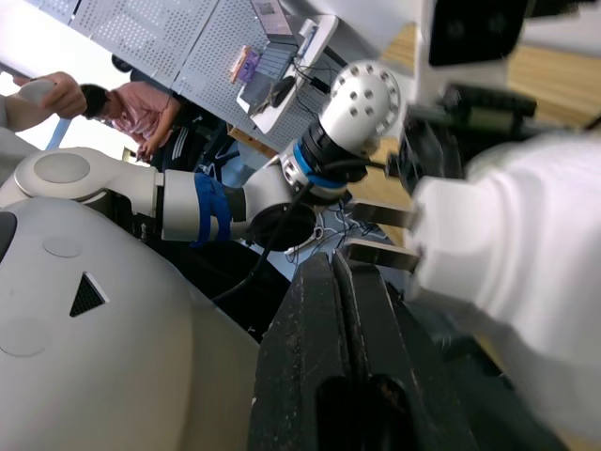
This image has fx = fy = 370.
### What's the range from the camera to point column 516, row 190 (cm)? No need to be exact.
About 8 cm.

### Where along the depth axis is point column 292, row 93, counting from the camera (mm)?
About 1038 mm.

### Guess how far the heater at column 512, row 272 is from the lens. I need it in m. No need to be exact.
About 0.07 m.

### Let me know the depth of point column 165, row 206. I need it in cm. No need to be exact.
About 32 cm.

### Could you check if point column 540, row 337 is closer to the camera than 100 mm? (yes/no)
Yes.

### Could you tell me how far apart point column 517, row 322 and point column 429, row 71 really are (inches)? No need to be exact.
About 6 in.

